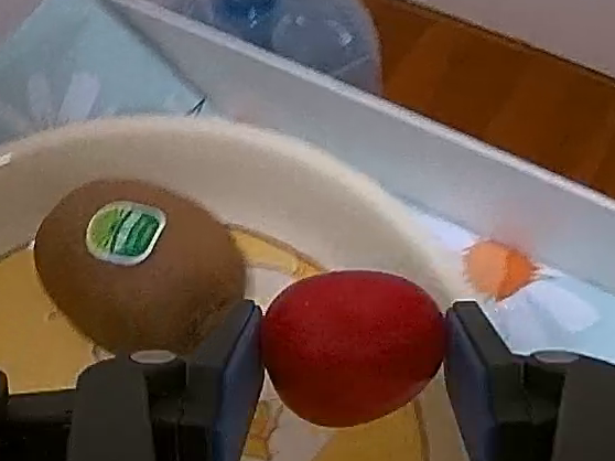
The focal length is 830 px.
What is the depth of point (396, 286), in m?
0.133
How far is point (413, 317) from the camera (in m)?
0.128
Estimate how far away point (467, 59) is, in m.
1.376
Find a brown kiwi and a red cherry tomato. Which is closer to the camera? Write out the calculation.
Brown kiwi: at (185, 276), depth ≈ 20.5 cm
Red cherry tomato: at (351, 341), depth ≈ 12.5 cm
Comparison: 12.5 < 20.5
Closer to the camera: red cherry tomato
